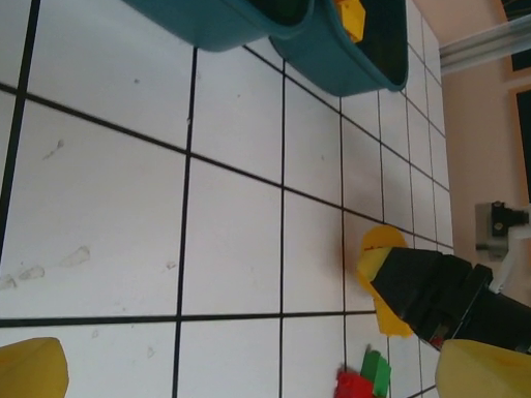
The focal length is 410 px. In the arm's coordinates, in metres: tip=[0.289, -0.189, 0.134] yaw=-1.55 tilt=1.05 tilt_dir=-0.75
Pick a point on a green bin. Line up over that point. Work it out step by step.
Green bin: pixel (345, 67)
Spot straight below the gripper: (21, 330)
Gap right in the picture ≈ 0.208 m
Gap up in the picture ≈ 0.197 m
Picture right, in the arm's axes = (cos(yaw), sin(yaw)) = (cos(-1.55), sin(-1.55)) = (0.021, -1.000)
Picture up, in the arm's axes = (-sin(yaw), cos(yaw)) = (1.000, 0.021)
Move = gap right × picture right + gap up × picture up = 0.208 × (0.021, -1.000) + 0.197 × (1.000, 0.021) = (0.201, -0.204) m
Goal = tip + move = (0.289, -0.189) + (0.201, -0.204) = (0.490, -0.393) m
Length of the move = √(0.201² + (-0.204)²) = 0.286 m
Lined up to begin with (within 0.02 m)? 0.286 ≥ 0.02, so no
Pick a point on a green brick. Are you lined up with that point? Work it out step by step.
Green brick: pixel (375, 370)
Spot straight below the gripper: (21, 330)
Gap right in the picture ≈ 0.319 m
Gap up in the picture ≈ -0.056 m
Picture right, in the arm's axes = (cos(yaw), sin(yaw)) = (cos(-1.55), sin(-1.55)) = (0.021, -1.000)
Picture up, in the arm's axes = (-sin(yaw), cos(yaw)) = (1.000, 0.021)
Move = gap right × picture right + gap up × picture up = 0.319 × (0.021, -1.000) + (-0.056) × (1.000, 0.021) = (-0.049, -0.320) m
Goal = tip + move = (0.289, -0.189) + (-0.049, -0.320) = (0.240, -0.509) m
Length of the move = √((-0.049)² + (-0.320)²) = 0.324 m
Lined up (within 0.02 m)? 0.324 ≥ 0.02, so no
